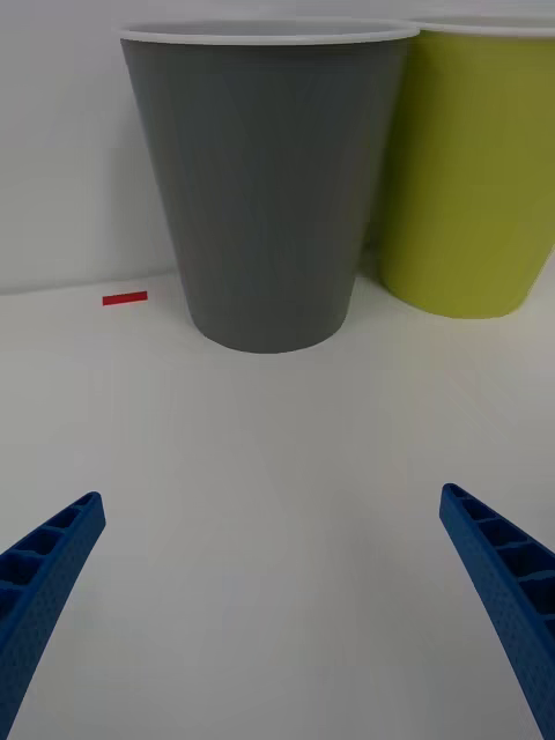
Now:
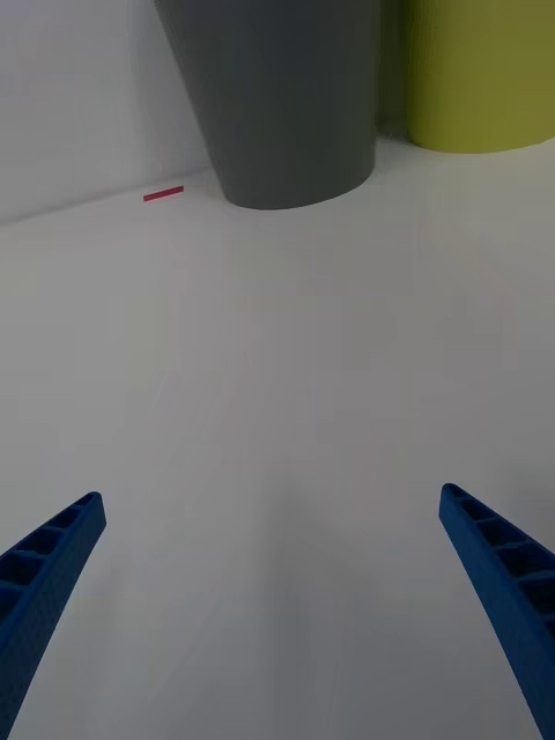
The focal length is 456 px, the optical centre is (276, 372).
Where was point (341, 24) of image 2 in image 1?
[338, 208]
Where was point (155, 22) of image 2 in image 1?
[140, 134]
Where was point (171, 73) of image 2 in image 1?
[150, 181]
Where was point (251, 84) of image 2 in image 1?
[240, 246]
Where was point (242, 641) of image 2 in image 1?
out of view
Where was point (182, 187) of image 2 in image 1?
[144, 295]
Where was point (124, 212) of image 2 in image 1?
[79, 316]
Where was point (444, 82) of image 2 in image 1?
[423, 251]
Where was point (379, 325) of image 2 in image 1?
[353, 553]
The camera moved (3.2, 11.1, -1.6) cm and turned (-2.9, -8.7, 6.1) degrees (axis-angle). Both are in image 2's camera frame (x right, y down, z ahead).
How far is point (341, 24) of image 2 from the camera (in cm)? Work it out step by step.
In image 1: (338, 208)
Lens distortion: small
Corrected for the turn = (338, 208) rotated by (2.9, 8.7, -6.1) degrees = (392, 166)
Parallax in y = 166 - 24 = 142 px
Pixels from centre = 166 - 372 = -206 px
Depth = (focal length · move down - pixels from centre · move ahead) / parallax = (456 · 11.1 - (-206) · (-1.6)) / 142 = (5061.6 - 329.6) / 142 = 4732 / 142 = 33.3 cm
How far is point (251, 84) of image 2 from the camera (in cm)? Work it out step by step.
In image 1: (240, 246)
Lens distortion: small
Corrected for the turn = (240, 246) rotated by (2.9, 8.7, -6.1) degrees = (295, 222)
Parallax in y = 222 - 84 = 138 px
Pixels from centre = 222 - 372 = -150 px
Depth = (focal length · move down - pixels from centre · move ahead) / parallax = (456 · 11.1 - (-150) · (-1.6)) / 138 = (5061.6 - 240) / 138 = 4821.6 / 138 = 34.9 cm
